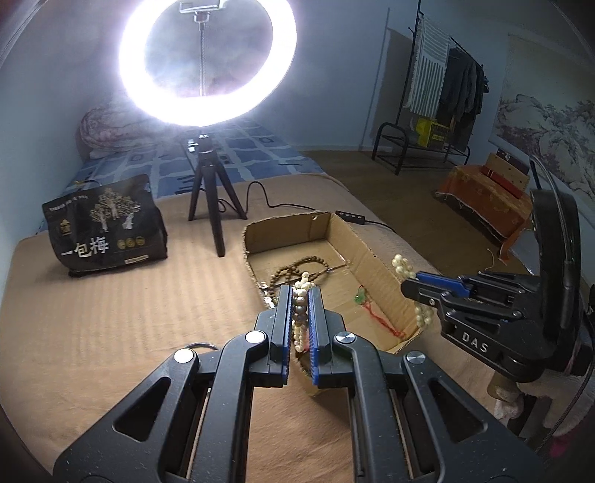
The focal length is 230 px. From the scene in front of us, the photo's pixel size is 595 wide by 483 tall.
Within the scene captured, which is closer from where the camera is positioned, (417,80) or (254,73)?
(254,73)

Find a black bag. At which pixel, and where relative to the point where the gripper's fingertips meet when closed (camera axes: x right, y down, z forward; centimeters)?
(106, 230), offset (-31.5, -4.0, 15.0)

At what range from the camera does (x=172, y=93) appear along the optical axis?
244mm

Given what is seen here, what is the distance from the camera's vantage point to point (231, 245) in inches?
15.97

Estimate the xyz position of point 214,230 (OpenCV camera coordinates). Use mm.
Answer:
(-142, -6, 375)

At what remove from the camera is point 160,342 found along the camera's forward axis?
0.24 metres

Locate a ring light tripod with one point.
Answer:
[214, 209]

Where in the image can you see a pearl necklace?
(299, 308)

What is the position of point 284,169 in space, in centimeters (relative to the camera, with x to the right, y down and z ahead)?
(-4.3, -20.8, 71.6)

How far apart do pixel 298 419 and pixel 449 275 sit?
3.160 feet

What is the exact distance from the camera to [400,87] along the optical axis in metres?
1.79

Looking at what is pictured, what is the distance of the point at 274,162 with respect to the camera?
0.76 m

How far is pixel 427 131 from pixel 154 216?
7.217ft

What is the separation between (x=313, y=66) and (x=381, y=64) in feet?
2.35

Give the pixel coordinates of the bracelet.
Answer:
[399,263]

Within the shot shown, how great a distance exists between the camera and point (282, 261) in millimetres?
377

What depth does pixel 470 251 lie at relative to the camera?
1027 mm

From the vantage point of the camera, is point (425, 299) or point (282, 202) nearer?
point (425, 299)

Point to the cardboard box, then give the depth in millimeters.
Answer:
(376, 260), 327 millimeters

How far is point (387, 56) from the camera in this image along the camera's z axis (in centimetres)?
152.4

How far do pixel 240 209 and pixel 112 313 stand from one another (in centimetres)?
31.5

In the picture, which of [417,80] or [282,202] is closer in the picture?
[282,202]
